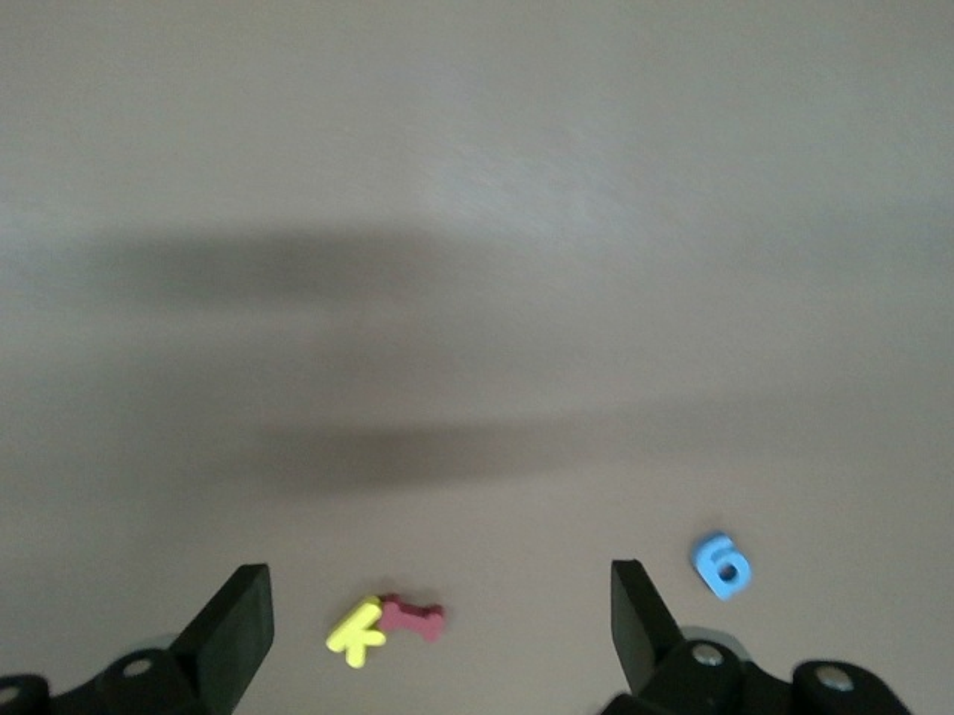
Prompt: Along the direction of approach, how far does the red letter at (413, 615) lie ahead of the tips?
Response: Roughly 11.4 cm ahead of the tips.

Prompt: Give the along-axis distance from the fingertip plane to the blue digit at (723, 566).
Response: The blue digit at (723, 566) is 12.9 cm ahead.

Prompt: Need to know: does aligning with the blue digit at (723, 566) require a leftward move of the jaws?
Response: No.

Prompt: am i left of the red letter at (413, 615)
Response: No.

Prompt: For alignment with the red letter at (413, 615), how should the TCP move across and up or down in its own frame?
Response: To line the gripper up with the red letter at (413, 615) in its own frame, it should move 2.1 cm to the left and 8.2 cm down.

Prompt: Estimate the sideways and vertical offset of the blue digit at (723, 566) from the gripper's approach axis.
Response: It's 14.0 cm to the right and 6.4 cm down.

